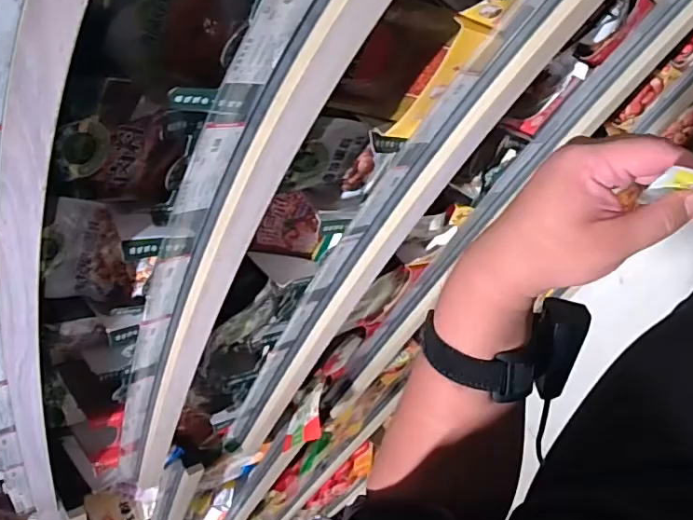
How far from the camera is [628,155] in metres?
0.257

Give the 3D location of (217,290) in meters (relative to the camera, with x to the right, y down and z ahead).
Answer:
(-0.129, 0.029, 0.552)

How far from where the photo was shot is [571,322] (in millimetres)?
356

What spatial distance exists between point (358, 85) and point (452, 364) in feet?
1.035

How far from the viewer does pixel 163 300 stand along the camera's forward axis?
22.44 inches

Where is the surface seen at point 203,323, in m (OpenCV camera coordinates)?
(-0.154, 0.065, 0.586)

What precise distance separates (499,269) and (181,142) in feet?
0.937

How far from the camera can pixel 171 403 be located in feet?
2.269

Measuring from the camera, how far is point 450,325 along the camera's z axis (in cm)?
33.5

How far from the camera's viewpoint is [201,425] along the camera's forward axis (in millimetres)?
986

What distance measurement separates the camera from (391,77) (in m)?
0.538

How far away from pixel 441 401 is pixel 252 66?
0.258m

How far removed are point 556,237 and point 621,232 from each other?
0.113 feet

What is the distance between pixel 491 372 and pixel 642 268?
108.0 centimetres

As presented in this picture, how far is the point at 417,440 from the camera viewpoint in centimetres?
36.0

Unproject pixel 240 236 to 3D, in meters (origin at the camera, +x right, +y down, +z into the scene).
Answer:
(-0.096, -0.019, 0.505)

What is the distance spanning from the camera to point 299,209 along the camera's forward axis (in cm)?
67.1
